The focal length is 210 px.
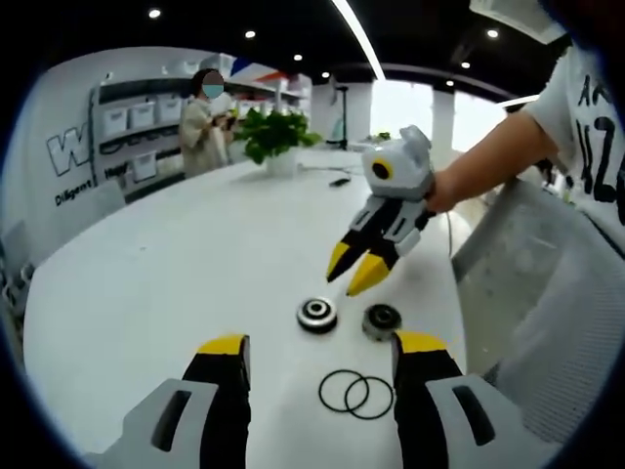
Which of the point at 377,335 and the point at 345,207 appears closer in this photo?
the point at 377,335

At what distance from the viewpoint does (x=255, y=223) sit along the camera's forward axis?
1.460 feet

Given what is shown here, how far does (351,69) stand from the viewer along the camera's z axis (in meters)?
3.749

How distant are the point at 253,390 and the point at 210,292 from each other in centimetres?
15.4

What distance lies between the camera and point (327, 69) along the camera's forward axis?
392.2cm

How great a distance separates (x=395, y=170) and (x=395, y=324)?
6.43 inches

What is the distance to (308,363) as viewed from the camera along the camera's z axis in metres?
0.172

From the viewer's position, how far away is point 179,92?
165.4cm

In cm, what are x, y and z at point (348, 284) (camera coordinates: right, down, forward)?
(4.0, 5.9, 27.2)

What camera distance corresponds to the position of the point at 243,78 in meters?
2.615

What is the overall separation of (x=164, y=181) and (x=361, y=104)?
4.405 metres

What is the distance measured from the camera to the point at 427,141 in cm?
18.7

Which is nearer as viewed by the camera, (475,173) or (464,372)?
(464,372)

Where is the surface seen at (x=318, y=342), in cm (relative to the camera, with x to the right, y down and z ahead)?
(0.1, 10.4, 19.5)

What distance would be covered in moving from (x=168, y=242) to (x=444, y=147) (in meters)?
5.095

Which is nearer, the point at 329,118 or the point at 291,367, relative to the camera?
the point at 291,367

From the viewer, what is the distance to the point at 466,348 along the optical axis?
6.88 inches
